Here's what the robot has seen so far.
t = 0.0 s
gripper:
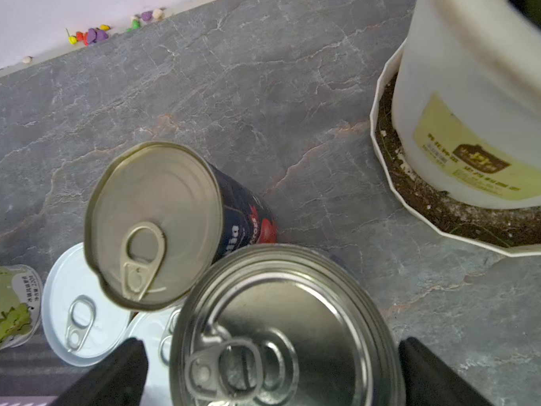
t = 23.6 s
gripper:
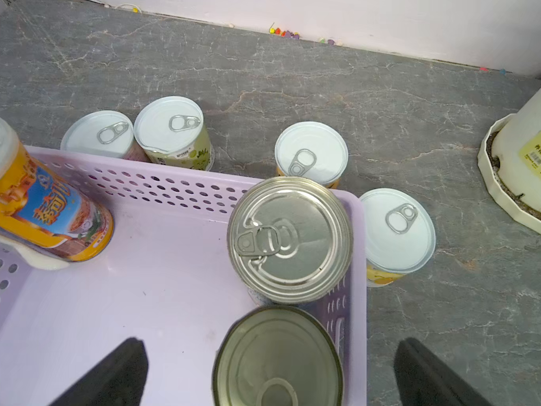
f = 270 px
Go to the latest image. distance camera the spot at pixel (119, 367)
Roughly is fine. About 80 millimeters.
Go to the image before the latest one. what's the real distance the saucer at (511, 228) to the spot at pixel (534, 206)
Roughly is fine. They're about 19 millimeters apart.
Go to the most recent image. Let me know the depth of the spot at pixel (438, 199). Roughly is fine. Depth: 318 millimeters.
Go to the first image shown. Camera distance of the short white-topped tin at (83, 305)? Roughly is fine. 177 millimeters from the camera.
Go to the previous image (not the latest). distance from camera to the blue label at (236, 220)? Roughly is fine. I'd estimate 129 millimeters.
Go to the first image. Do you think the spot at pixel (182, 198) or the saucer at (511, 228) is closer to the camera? The spot at pixel (182, 198) is closer to the camera.
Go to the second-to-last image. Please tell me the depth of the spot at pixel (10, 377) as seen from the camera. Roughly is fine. Estimated at 255 millimeters.
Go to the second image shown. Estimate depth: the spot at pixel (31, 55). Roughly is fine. 427 millimeters or so.
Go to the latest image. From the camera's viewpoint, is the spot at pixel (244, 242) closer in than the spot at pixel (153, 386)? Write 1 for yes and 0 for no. 1
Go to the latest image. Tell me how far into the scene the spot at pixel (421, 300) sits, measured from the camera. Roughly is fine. The depth is 270 millimeters.
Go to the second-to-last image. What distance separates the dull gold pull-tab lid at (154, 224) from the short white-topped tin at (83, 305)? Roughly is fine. I get 107 millimeters.
